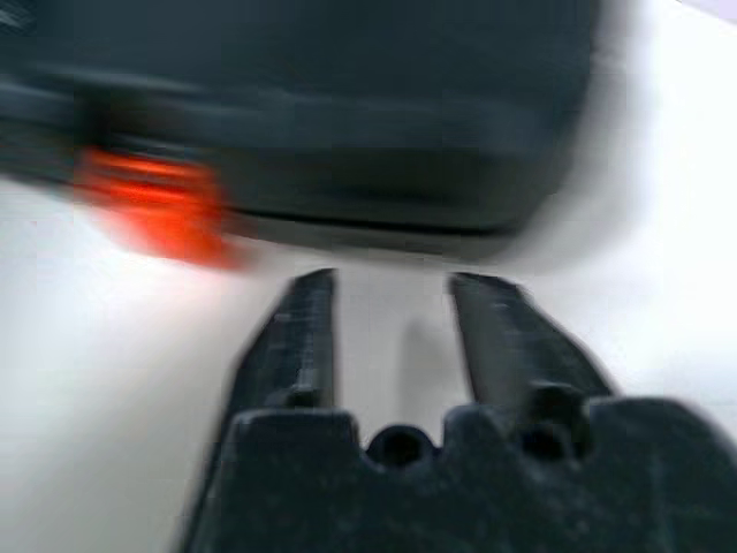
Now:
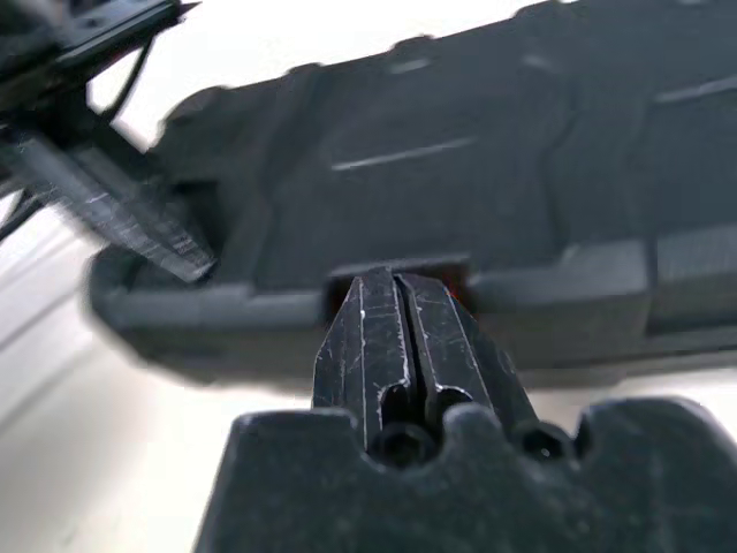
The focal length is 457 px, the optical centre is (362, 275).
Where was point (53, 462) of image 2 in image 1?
out of view
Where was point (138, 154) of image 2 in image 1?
out of view
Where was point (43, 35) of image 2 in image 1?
out of view
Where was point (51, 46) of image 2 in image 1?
out of view
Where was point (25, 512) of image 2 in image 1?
out of view
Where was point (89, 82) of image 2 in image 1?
out of view
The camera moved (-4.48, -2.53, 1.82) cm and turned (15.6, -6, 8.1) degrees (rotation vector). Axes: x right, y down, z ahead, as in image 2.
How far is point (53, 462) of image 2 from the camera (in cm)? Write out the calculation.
In image 1: out of view, so can't triangulate
Estimated depth: about 17.9 cm
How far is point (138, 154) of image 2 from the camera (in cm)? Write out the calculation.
In image 1: out of view, so can't triangulate
Estimated depth: about 15.2 cm
